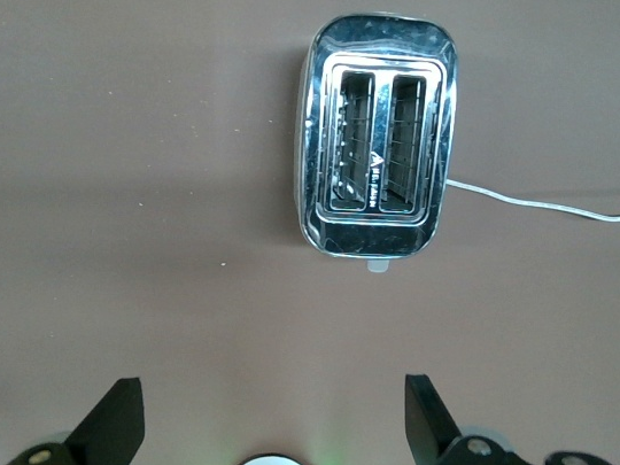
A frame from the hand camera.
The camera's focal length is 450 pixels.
the surface at (409, 26) vs the surface at (242, 153), which is further away
Options: the surface at (242, 153) | the surface at (409, 26)
=> the surface at (242, 153)
The surface at (556, 379) further away than the surface at (258, 232)?
Options: No | Yes
=> Yes
Tell me if the surface at (279, 431) is nearer to the camera than 130 cm.
Options: No | Yes
=> Yes
